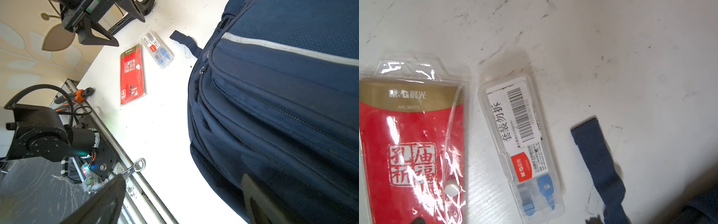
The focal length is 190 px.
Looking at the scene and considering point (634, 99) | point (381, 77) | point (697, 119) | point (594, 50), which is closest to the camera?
point (381, 77)

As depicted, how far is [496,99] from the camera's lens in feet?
0.450

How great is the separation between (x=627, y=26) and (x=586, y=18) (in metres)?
0.036

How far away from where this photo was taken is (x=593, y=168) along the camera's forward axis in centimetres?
18.2

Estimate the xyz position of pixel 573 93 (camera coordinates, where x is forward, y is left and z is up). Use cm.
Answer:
(17.1, -2.8, 1.4)

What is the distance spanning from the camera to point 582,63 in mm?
168

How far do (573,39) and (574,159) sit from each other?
100mm

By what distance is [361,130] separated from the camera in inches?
4.91

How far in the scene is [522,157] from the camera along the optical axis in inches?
6.02

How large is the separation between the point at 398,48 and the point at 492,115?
0.082 meters

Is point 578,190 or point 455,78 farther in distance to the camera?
point 578,190

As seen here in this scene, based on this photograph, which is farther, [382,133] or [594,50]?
[594,50]

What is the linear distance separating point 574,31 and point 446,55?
0.101 metres

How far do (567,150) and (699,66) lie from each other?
0.138m

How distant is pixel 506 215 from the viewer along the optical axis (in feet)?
0.591

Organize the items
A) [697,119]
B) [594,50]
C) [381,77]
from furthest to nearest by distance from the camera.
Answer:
[697,119], [594,50], [381,77]

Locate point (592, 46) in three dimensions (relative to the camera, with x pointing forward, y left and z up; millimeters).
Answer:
(167, -42, 49)

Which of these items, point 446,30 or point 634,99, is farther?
point 634,99

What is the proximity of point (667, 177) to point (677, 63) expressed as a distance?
10.8 cm

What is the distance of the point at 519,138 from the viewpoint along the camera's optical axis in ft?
0.488

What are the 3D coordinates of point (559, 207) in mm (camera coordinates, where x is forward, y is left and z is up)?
(179, -18, -83)

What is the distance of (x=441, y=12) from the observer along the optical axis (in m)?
0.130

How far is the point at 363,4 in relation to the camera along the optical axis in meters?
0.115
